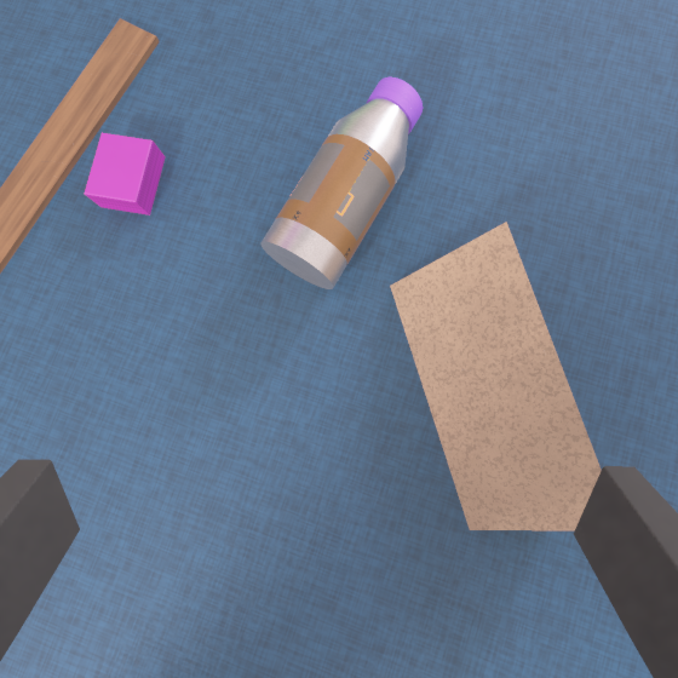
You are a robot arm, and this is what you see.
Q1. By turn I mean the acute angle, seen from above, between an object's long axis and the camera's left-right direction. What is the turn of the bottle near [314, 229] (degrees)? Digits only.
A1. 60

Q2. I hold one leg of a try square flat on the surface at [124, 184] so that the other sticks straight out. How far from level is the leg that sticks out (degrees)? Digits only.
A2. 90

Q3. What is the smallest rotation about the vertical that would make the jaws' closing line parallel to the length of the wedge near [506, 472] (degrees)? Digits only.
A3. 73

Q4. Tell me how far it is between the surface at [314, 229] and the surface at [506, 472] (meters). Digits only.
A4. 0.154

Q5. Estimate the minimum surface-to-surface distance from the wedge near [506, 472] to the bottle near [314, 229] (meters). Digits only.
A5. 0.030

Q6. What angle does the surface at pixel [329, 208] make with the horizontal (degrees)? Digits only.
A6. 13

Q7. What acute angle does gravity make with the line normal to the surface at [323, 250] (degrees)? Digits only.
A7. 34

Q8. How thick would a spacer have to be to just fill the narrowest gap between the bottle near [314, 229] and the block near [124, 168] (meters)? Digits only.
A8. 0.081

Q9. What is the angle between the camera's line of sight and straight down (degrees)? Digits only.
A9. 9

